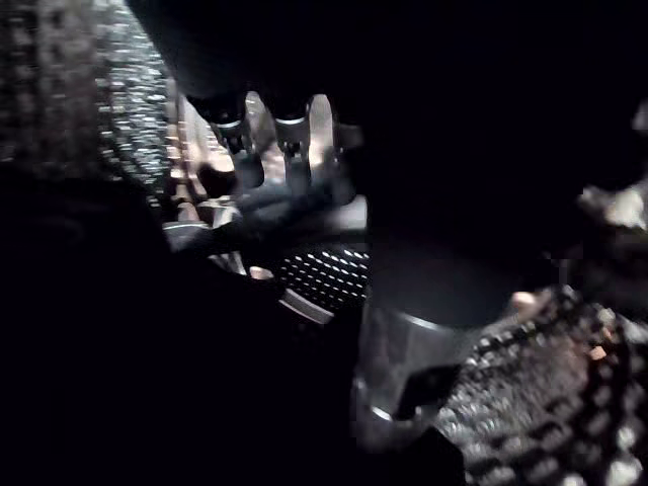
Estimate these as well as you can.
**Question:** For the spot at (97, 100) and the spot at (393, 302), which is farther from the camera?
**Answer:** The spot at (97, 100)

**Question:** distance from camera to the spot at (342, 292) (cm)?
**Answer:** 46.8 cm

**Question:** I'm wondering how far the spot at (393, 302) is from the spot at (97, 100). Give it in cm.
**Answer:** 36.1 cm

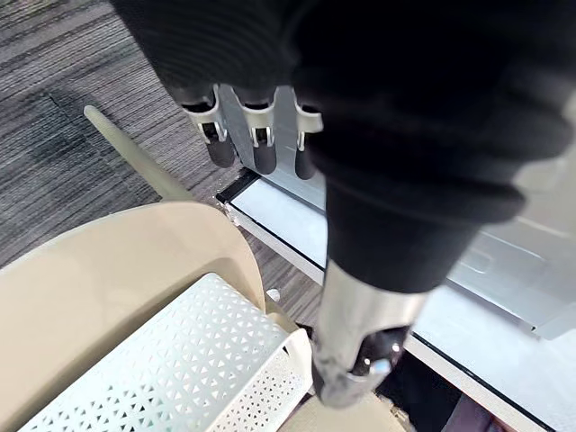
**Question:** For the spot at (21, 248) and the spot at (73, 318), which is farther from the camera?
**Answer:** The spot at (21, 248)

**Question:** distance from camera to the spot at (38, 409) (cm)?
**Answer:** 22.7 cm

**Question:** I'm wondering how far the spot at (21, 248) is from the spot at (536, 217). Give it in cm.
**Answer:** 77.6 cm

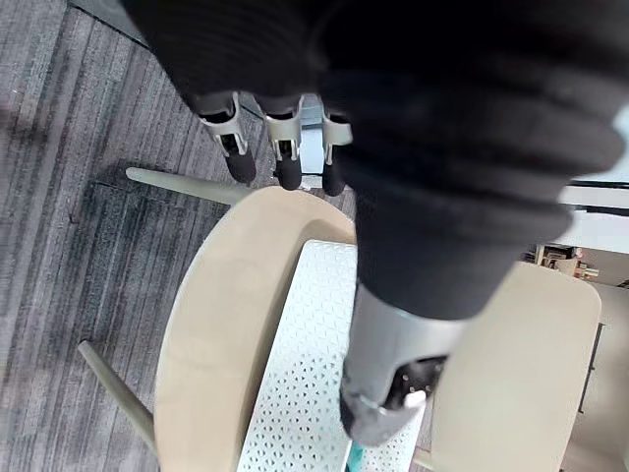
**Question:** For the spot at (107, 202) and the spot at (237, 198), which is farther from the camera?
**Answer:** The spot at (107, 202)

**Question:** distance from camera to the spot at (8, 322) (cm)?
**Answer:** 46.2 cm

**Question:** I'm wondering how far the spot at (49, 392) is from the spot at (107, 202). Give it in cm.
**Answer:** 34.7 cm

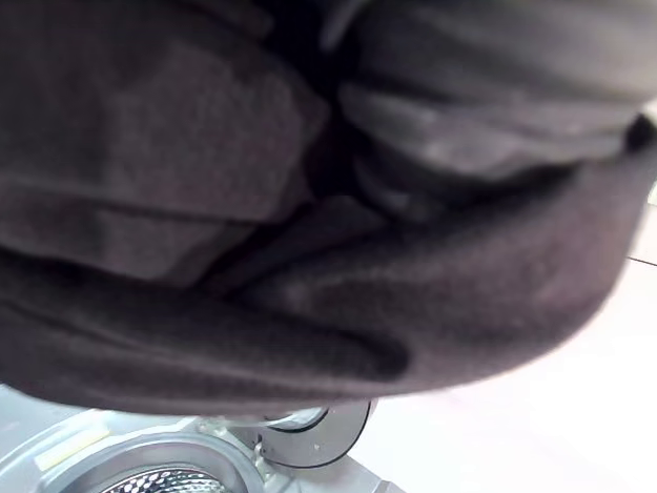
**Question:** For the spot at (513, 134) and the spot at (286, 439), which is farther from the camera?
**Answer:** The spot at (286, 439)

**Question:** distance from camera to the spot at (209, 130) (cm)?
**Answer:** 5.7 cm

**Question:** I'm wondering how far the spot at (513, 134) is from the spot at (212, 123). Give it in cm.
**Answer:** 5.8 cm

